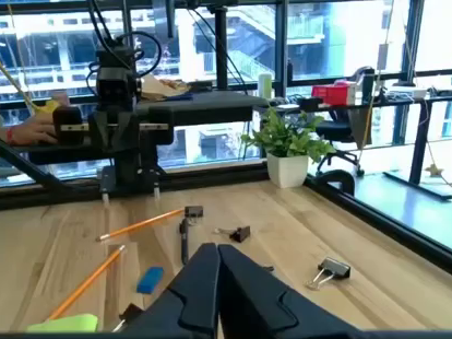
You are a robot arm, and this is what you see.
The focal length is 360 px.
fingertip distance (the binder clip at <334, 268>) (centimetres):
37.5
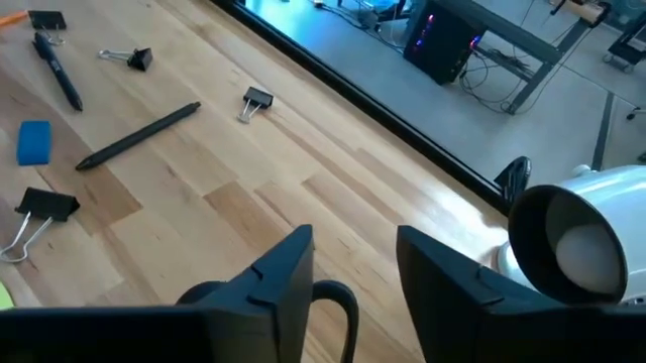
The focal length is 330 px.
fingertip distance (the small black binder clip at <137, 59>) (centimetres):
41.6
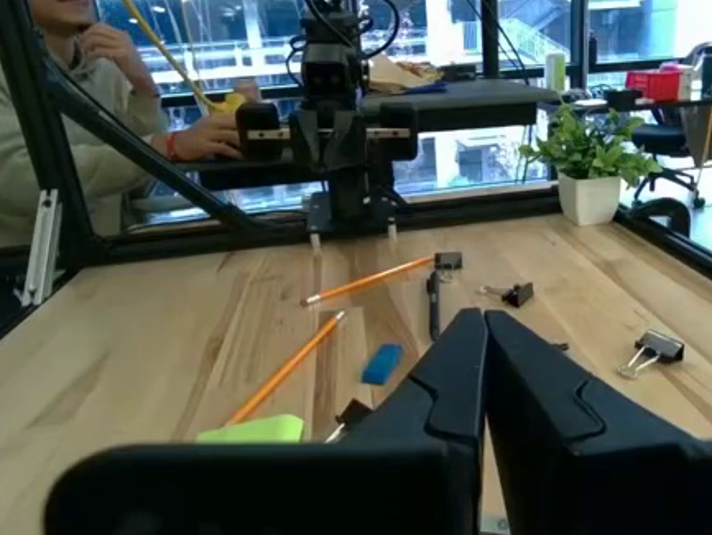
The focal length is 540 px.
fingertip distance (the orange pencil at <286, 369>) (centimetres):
37.4
